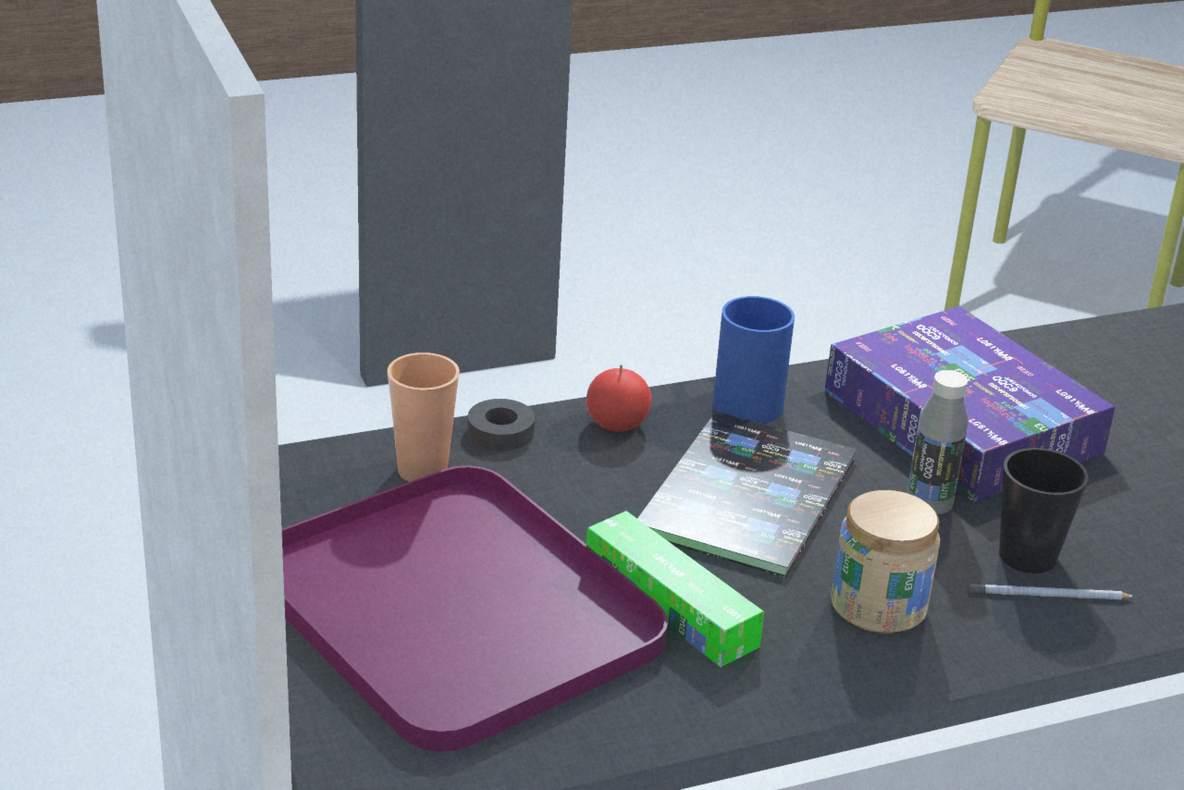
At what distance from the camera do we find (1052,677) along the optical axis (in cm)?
162.5

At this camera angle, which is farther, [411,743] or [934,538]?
[934,538]

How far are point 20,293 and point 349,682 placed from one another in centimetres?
237.4

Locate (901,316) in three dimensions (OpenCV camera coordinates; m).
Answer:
(0.615, -0.155, 3.828)

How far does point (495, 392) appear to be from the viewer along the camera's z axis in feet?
11.50

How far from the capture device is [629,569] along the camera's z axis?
167.5 centimetres

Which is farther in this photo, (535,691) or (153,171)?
(535,691)

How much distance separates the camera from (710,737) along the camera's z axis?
1538 millimetres

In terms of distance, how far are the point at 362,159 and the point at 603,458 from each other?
1522 millimetres

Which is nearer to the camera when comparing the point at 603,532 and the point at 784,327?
the point at 603,532

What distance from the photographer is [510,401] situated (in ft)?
6.29

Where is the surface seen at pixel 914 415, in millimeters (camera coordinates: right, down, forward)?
(316, 20, 1886)

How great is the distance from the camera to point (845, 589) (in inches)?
65.19

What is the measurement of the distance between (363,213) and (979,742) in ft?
7.00

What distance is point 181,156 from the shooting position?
4.190ft

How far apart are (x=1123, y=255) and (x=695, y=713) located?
2.81 meters

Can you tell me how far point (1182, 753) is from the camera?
4.786 feet
